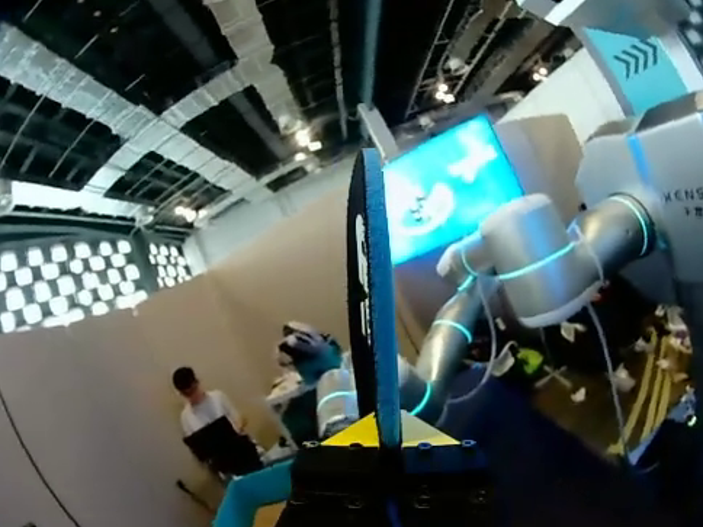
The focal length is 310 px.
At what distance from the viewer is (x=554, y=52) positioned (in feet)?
13.94

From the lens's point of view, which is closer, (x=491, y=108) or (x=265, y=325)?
(x=265, y=325)

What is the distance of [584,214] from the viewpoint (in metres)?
0.38

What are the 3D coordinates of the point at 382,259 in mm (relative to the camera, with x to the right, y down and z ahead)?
(9, -1, 88)

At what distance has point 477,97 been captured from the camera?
6.08 m

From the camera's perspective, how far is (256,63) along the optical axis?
139.05 inches

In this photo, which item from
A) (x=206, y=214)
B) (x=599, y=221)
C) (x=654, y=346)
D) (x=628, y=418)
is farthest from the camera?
(x=206, y=214)

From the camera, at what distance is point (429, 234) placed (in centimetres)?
194.4

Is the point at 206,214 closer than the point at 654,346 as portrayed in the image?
No

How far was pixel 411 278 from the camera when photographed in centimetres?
233.8

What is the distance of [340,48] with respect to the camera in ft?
14.19

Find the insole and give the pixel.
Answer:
(374, 275)

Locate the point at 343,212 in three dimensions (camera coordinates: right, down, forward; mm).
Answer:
(-70, -413, 2483)

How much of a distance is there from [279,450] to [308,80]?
18.486ft

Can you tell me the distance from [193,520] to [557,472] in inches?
91.30

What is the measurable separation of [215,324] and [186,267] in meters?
5.39

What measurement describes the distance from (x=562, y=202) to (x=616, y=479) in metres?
2.38

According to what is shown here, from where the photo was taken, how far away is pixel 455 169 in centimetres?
168.7
